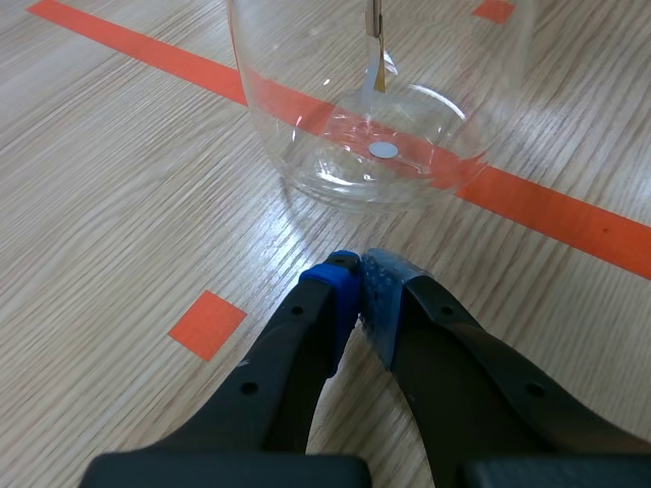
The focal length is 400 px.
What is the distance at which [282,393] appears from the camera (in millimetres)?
67

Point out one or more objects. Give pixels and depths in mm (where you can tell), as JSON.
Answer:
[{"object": "flask", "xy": [306, 122], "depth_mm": 184}, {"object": "thin leaf", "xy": [374, 72]}]

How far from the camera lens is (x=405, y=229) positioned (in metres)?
0.144

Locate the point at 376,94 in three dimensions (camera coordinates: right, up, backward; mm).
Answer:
(22, 74, -186)

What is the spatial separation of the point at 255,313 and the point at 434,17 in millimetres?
187

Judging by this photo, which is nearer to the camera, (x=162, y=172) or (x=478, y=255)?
(x=478, y=255)

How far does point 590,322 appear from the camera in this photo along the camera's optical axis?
0.382ft

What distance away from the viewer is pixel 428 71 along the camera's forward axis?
0.191 m

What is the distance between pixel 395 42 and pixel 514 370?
189 millimetres

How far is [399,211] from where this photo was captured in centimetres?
14.9

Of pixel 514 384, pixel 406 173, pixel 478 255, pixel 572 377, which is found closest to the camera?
pixel 514 384

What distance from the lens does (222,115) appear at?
0.198 m

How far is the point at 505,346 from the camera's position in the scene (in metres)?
0.078

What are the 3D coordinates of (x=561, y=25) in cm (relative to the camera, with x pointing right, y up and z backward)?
(11.5, 11.2, -19.5)

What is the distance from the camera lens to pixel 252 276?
14.4 centimetres

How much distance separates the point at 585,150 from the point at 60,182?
230 millimetres

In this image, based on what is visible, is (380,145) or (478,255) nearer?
(478,255)

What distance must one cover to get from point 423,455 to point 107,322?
11.5 cm
